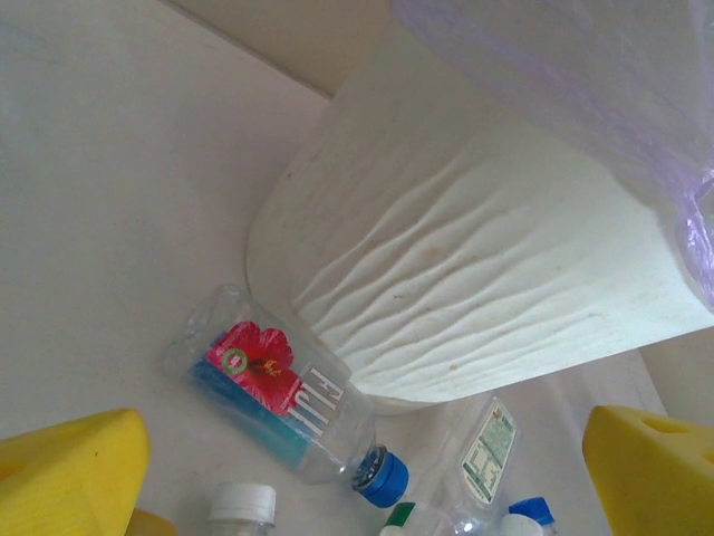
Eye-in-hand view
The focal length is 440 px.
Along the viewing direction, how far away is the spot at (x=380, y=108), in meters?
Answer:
0.203 meters
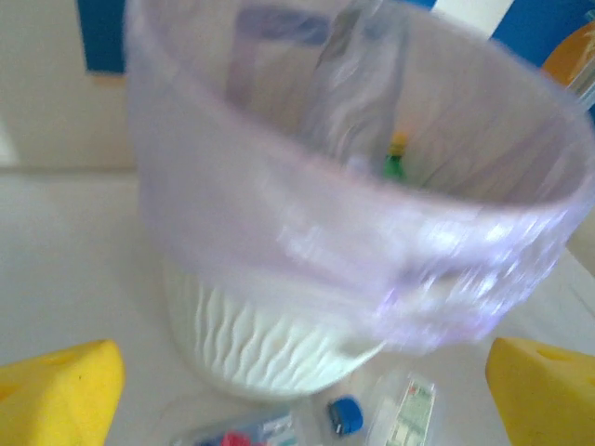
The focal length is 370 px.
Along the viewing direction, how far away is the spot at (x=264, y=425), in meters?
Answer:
0.287 meters
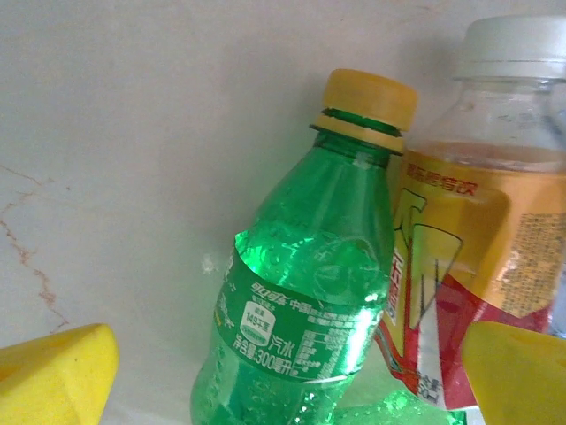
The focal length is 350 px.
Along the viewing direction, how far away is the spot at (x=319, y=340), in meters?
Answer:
0.109 meters
